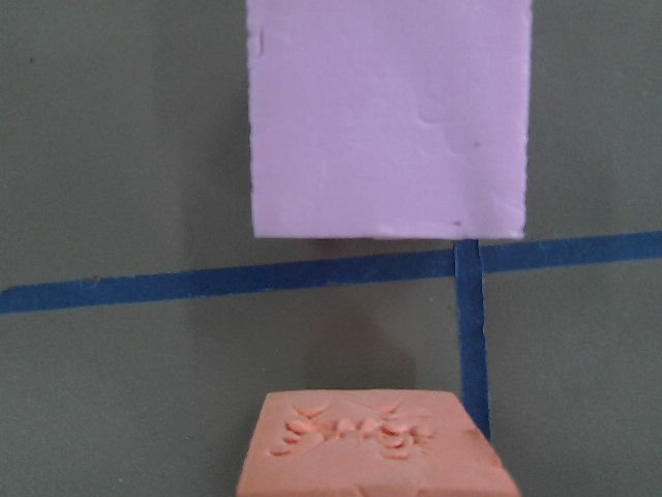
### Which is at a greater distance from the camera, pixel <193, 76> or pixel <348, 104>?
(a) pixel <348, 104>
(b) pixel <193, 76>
(b) pixel <193, 76>

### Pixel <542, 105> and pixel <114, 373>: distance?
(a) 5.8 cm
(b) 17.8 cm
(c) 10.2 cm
(b) 17.8 cm

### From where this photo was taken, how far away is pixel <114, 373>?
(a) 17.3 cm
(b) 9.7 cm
(a) 17.3 cm

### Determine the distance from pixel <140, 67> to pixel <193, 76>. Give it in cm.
1.8 cm

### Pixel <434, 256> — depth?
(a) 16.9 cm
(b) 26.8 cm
(a) 16.9 cm

